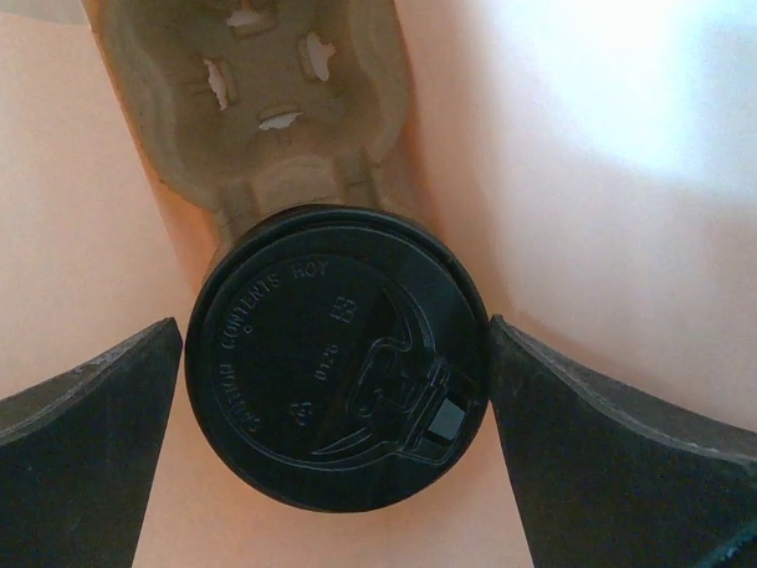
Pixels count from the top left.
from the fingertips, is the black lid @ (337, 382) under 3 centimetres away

yes

